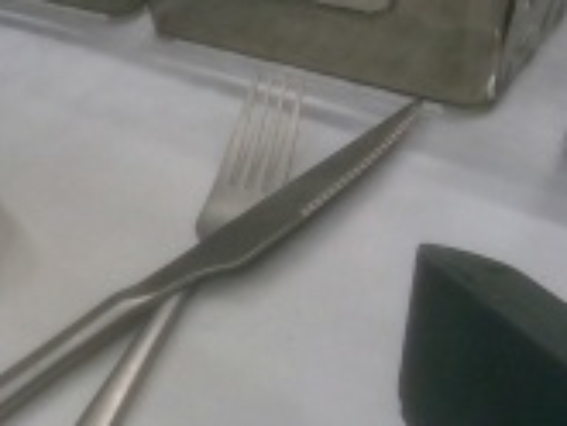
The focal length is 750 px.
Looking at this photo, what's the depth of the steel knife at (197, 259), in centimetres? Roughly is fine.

roughly 23 centimetres

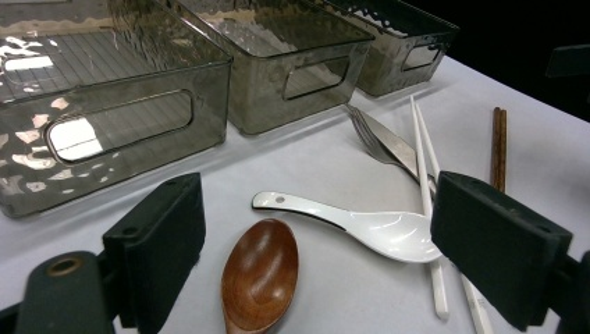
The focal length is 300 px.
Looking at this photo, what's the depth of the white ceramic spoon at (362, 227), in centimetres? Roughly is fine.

roughly 21 centimetres

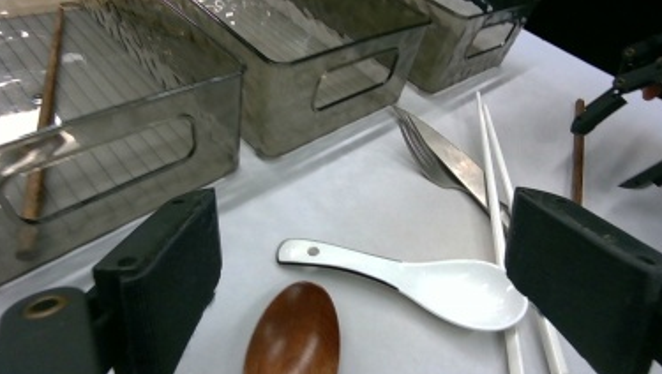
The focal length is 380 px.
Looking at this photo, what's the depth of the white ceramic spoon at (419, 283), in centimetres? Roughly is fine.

roughly 21 centimetres

